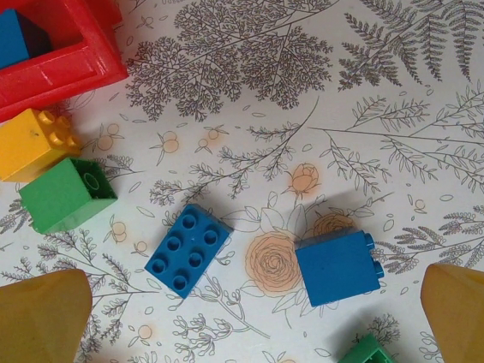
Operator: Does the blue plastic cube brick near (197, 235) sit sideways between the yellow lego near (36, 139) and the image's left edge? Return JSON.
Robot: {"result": "no"}
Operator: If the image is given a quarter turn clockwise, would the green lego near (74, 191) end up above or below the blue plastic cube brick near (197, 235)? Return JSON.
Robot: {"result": "above"}
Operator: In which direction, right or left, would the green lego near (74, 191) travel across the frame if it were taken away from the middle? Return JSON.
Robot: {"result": "left"}
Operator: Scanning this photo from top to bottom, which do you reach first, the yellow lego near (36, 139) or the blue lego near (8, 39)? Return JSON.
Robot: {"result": "the blue lego"}
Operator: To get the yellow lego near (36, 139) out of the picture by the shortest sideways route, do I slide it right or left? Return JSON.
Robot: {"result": "left"}
